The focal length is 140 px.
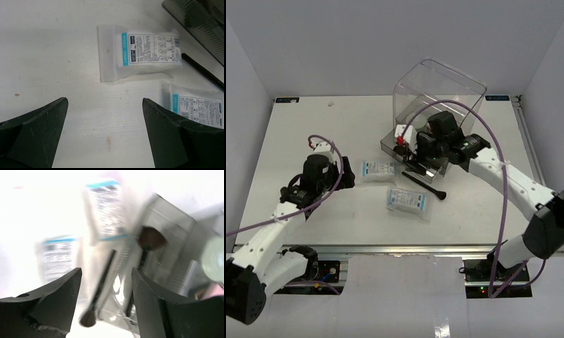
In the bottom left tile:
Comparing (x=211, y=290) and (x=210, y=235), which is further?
(x=210, y=235)

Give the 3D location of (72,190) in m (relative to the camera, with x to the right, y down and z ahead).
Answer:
(-0.093, -0.153, 0.320)

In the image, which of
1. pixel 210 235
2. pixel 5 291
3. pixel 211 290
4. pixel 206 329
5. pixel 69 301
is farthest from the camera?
pixel 210 235

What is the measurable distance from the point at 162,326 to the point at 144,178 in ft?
1.234

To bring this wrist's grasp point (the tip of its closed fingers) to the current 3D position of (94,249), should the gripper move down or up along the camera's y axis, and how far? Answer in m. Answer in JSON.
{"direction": "up", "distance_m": 0.031}

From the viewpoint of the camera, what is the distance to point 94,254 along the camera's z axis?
329mm

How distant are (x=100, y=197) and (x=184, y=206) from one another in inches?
9.36

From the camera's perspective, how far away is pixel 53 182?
0.312 metres

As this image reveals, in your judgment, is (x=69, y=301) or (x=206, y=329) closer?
(x=206, y=329)

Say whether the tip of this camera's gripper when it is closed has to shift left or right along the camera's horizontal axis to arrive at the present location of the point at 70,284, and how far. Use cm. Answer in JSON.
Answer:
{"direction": "left", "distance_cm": 2.7}

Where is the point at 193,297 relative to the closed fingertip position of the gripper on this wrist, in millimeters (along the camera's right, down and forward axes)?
(151, 58, 92)

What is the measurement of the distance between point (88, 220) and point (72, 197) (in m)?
0.065

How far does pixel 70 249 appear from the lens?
11.09 inches

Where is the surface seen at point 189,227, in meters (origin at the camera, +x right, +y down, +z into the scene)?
(0.215, -0.079, 0.375)

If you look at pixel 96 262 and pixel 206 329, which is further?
pixel 96 262

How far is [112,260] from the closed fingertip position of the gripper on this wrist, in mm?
184

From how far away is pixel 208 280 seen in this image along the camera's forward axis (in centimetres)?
23.1

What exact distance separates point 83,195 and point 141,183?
0.492 feet

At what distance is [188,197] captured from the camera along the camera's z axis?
37.4cm

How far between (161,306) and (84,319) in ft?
0.982

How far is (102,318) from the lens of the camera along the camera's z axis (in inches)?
13.15

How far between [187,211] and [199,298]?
0.811ft

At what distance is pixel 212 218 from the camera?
0.388 meters

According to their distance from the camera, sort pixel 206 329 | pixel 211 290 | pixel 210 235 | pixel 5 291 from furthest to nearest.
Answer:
pixel 210 235 > pixel 5 291 > pixel 211 290 > pixel 206 329

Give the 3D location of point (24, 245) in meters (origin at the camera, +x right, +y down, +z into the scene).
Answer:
(-0.195, -0.024, 0.302)

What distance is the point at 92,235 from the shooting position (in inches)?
12.93

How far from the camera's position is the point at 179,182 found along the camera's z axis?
1.210 ft
